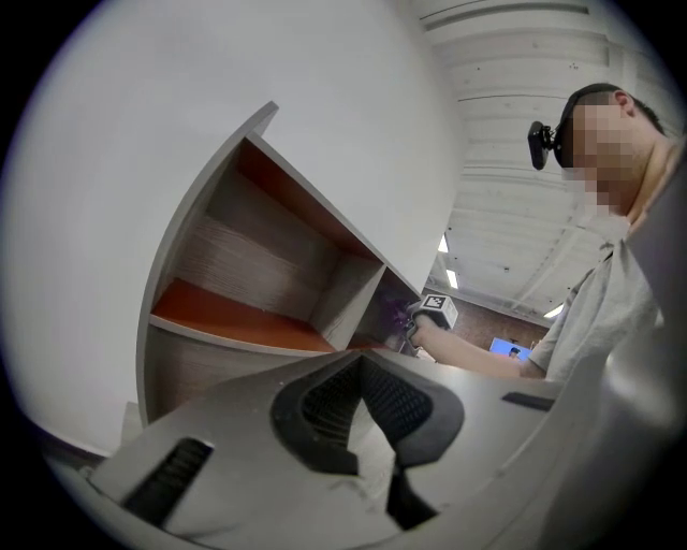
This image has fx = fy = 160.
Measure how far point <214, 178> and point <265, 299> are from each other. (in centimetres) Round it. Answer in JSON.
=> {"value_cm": 24}
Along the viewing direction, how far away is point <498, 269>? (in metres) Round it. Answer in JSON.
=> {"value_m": 2.72}
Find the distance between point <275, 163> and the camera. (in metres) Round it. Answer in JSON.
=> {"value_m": 0.15}
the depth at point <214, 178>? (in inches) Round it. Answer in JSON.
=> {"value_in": 5}
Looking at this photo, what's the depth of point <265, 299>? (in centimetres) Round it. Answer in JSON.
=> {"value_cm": 31}
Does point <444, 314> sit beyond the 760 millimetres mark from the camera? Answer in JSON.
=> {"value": false}
